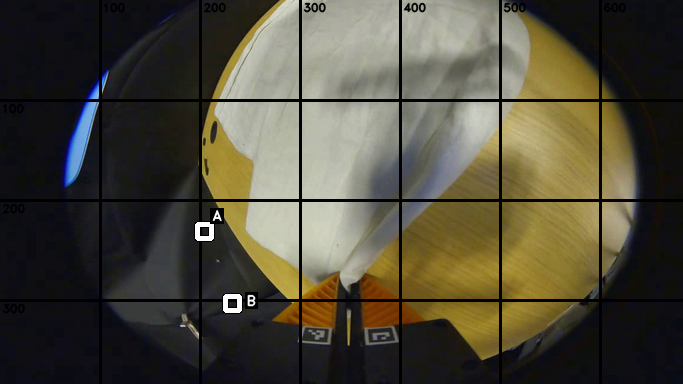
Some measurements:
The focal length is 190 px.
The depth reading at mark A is 0.381m.
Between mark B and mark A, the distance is 0.233m.
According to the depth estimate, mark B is 0.368m from the camera.
